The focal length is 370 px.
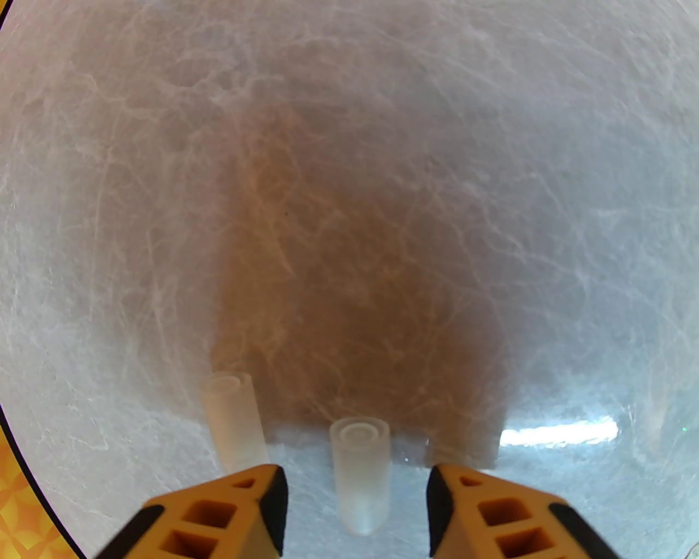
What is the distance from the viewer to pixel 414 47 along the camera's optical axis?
0.071m

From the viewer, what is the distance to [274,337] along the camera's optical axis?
94 millimetres

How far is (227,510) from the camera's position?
0.224ft

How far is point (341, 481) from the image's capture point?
0.091 metres

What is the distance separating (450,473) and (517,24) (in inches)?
4.55

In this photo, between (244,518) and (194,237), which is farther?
(194,237)

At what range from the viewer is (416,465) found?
97mm

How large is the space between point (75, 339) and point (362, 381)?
111 mm

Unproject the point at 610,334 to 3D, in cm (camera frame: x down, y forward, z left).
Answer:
(1.1, 7.9, -7.1)

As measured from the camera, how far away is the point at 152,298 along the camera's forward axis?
9.9 centimetres

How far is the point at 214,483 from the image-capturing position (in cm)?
7.2

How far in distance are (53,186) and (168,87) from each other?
2.51 inches

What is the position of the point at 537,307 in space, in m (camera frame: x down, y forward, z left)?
(0.003, 0.082, -0.046)

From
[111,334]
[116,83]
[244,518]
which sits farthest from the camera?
[111,334]

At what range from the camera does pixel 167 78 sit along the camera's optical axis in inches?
3.22

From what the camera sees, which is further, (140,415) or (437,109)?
(140,415)

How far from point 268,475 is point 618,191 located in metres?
0.113
